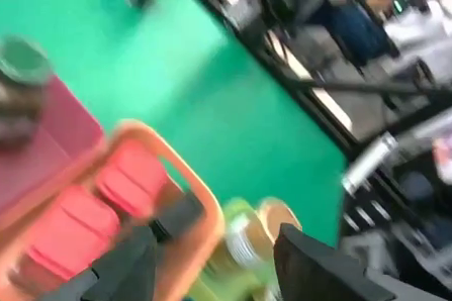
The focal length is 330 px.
- Quick check: fingertips to the dark jar at (20, 71), along the approach axis, how far? Give it in centimetres. Reply in plain English.
- Around 15.8 centimetres to go.
- In the gripper's frame of reference, is the dark jar at (20, 71) up or down from the jaws' axis, and how much? Give it in centimetres. Reply in plain English.
- Around 5.2 centimetres up, I think.
- For alignment with the dark jar at (20, 71), what lateral step should the arm take? Give it in centimetres. Reply in plain English.
- Roughly 13.2 centimetres to the left for the dark jar at (20, 71).
